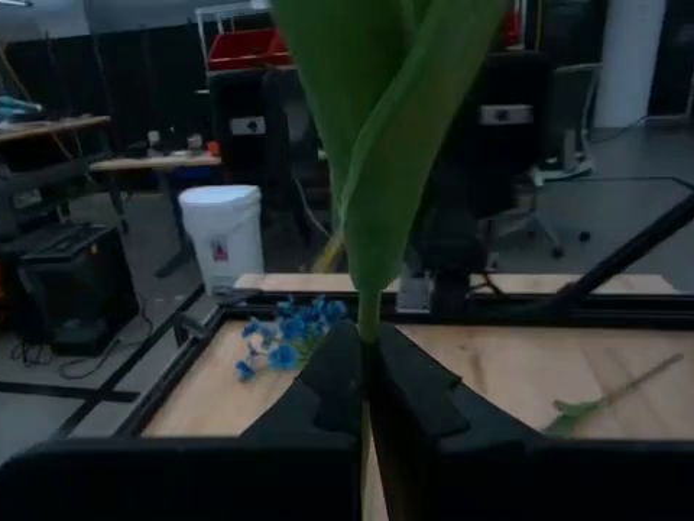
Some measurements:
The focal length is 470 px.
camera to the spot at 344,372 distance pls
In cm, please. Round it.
8 centimetres.
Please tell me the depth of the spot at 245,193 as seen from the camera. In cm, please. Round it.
249 centimetres.
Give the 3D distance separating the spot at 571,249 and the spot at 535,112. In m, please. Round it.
2.86 metres.
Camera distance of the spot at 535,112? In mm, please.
248 millimetres.
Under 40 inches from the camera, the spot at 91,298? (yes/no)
No.
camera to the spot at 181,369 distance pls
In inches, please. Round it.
25 inches.
